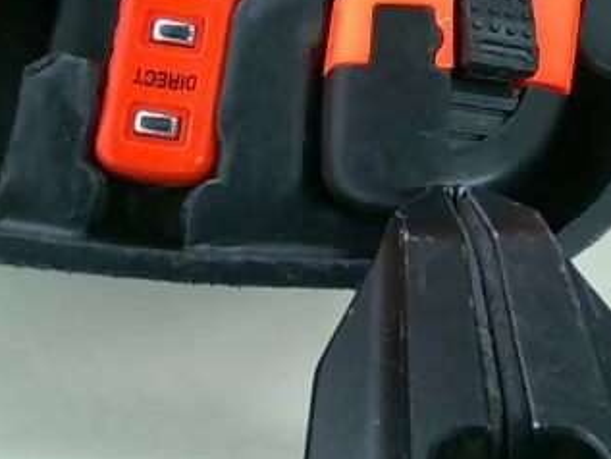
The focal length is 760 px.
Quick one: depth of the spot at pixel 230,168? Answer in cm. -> 11.3
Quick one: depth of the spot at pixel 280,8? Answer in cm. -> 11.6
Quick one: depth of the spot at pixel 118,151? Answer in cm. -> 11.2
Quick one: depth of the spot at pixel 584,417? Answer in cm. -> 5.9
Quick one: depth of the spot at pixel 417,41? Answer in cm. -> 10.9
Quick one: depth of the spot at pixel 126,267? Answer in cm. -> 10.7
